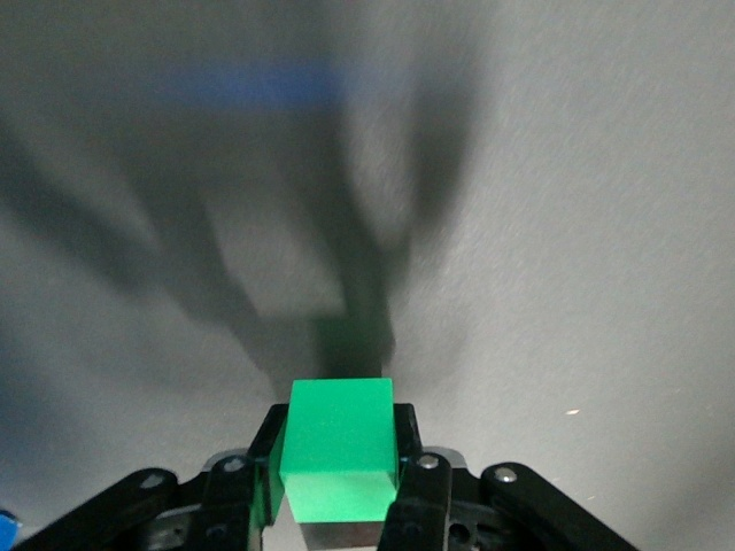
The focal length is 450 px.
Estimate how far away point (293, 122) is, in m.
0.109
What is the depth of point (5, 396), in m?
0.179
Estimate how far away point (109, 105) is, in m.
0.106
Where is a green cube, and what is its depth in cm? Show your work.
Position in the image: (340, 456)
Opposite edges: (337, 380), (339, 521)
Apparent span = √((339 - 337)² + (521 - 380)²) = 141 px
True span ≈ 4.4 cm
Distance from the camera = focal length × true span / apparent span = 450 × 4.4 / 141 = 14.0 cm
